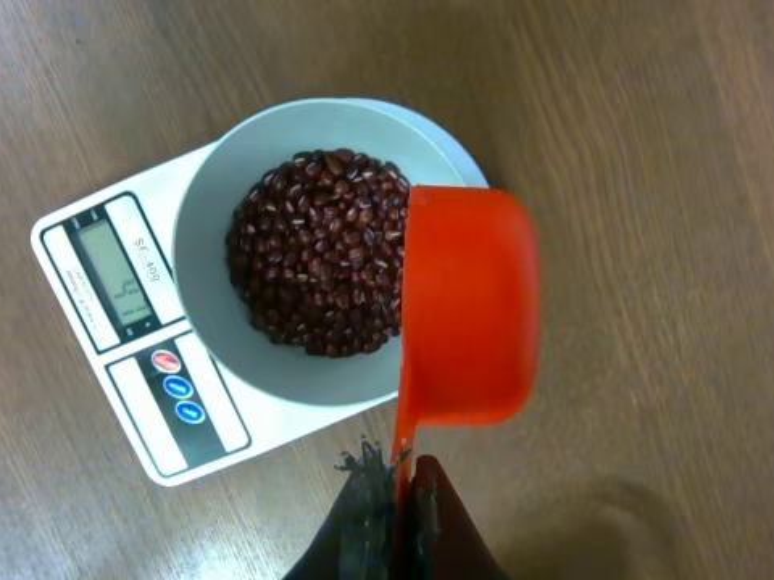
Q: How far is the bowl near (316, 123) laterally from where the fingertips are?
A: left by 0.038 m
Q: What tool-frame translation puts the tip on the orange scoop near (470, 311)?
A: right by 0.012 m, up by 0.028 m and forward by 0.013 m
Q: In the gripper frame, how far must I translate up or down so I'm aligned with the bowl near (316, 123)?
A: up by 0.044 m
Q: What's the remaining forward stroke to the bowl near (316, 123)?
A: around 0.150 m
